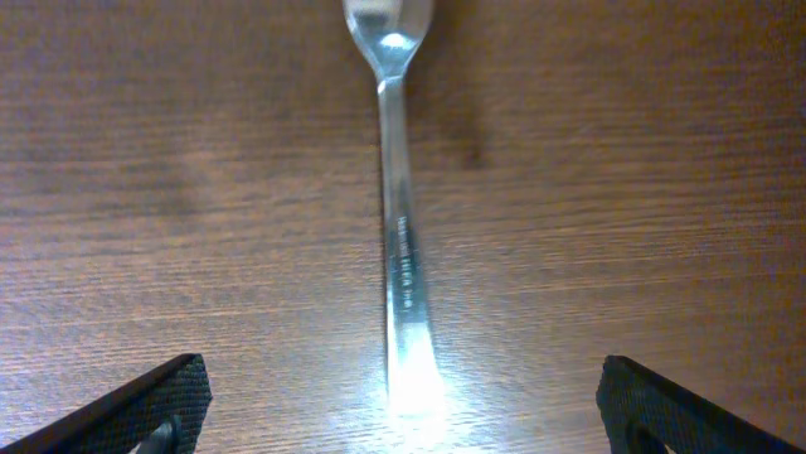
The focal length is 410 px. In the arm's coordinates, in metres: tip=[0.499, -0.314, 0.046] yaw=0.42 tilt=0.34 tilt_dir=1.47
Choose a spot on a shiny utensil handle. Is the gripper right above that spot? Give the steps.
Shiny utensil handle: pixel (416, 384)
Spot straight below the gripper: (374, 305)
Error right in the image: about 0.015 m
Error up in the image: about -0.032 m
Image right, in the arm's axes = (cos(yaw), sin(yaw)) = (cos(0.42), sin(0.42)) = (0.913, 0.408)
Image up, in the arm's axes = (-sin(yaw), cos(yaw)) = (-0.408, 0.913)
Move = error right * image right + error up * image up = 0.015 * (0.913, 0.408) + (-0.032) * (-0.408, 0.913) = (0.027, -0.023) m
Target = tip + move = (0.499, -0.314) + (0.027, -0.023) = (0.526, -0.337) m
Length of the move = sqrt(0.027^2 + (-0.023)^2) = 0.035 m
Lined up (within 0.02 m)? 0.035 >= 0.02, so no
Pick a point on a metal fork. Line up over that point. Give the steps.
Metal fork: pixel (387, 23)
Spot straight below the gripper: (374, 305)
Error right in the image: about 0.003 m
Error up in the image: about 0.090 m
Image right, in the arm's axes = (cos(yaw), sin(yaw)) = (cos(0.42), sin(0.42)) = (0.913, 0.408)
Image up, in the arm's axes = (-sin(yaw), cos(yaw)) = (-0.408, 0.913)
Move = error right * image right + error up * image up = 0.003 * (0.913, 0.408) + 0.090 * (-0.408, 0.913) = (-0.034, 0.083) m
Target = tip + move = (0.499, -0.314) + (-0.034, 0.083) = (0.465, -0.231) m
Length of the move = sqrt((-0.034)^2 + 0.083^2) = 0.090 m
Lined up before moving (within 0.02 m)? 0.090 >= 0.02, so no
